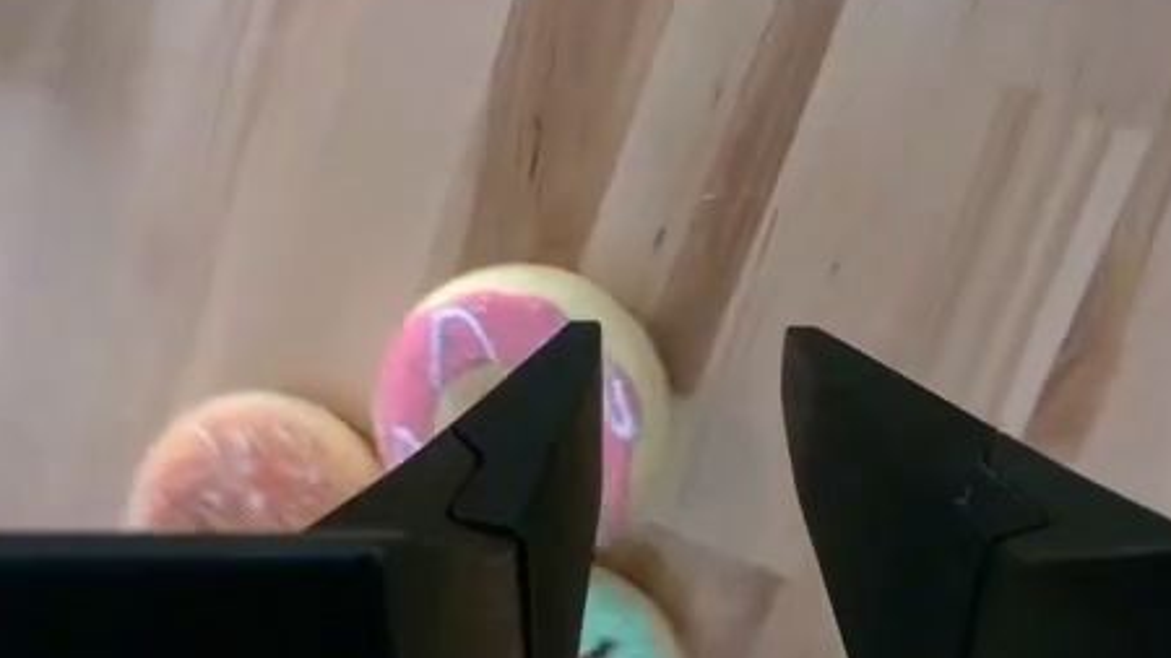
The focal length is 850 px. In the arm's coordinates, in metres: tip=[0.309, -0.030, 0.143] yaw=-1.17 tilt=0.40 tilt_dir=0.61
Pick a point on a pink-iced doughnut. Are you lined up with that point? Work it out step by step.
Pink-iced doughnut: at (461, 368)
Going straight down, the gripper lands at: (696, 316)
Error right in the image ≈ -0.064 m
Error up in the image ≈ -0.013 m
Image right, in the arm's axes = (cos(yaw), sin(yaw)) = (cos(-1.17), sin(-1.17)) = (0.390, -0.921)
Image up, in the arm's axes = (-sin(yaw), cos(yaw)) = (0.921, 0.390)
Move = error right × image right + error up × image up = -0.064 × (0.390, -0.921) + (-0.013) × (0.921, 0.390) = (-0.037, 0.054) m
New position = tip + move = (0.309, -0.030) + (-0.037, 0.054) = (0.272, 0.024) m
Distance to move = √((-0.037)² + 0.054²) = 0.065 m
Lined up (within 0.02 m)? 0.065 ≥ 0.02, so no
